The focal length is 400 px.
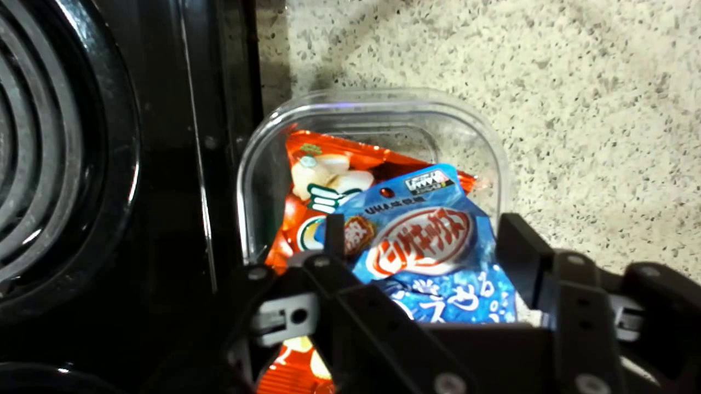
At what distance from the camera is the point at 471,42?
0.251m

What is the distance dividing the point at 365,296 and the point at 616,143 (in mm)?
250

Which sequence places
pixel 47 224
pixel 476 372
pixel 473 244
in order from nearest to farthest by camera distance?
pixel 476 372, pixel 473 244, pixel 47 224

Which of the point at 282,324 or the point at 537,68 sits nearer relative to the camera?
the point at 282,324

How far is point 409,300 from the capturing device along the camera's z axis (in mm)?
159

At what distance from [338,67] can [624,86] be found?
0.607 ft

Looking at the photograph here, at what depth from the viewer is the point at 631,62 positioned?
0.257 m

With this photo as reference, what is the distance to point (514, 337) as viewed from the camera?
9.4 cm

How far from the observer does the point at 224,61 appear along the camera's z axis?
0.660 ft

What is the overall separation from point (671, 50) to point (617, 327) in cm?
23.1

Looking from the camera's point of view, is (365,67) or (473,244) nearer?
(473,244)

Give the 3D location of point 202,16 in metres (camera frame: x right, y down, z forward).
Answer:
(-0.072, -0.087, 0.193)

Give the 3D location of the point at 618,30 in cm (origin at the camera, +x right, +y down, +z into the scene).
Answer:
(16.6, -10.5, 25.2)

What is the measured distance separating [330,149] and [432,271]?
0.078 m

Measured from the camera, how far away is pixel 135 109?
8.17 inches

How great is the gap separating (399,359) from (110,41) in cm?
20.7

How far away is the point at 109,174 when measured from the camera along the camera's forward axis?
212 millimetres

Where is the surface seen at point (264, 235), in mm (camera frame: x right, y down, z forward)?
(-50, 21, 227)

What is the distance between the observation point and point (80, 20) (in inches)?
7.65

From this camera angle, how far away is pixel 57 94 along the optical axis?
19.5cm

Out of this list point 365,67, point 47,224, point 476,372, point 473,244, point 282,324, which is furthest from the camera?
point 365,67

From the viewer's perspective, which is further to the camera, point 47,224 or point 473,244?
point 47,224

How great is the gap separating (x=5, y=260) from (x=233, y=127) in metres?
0.143
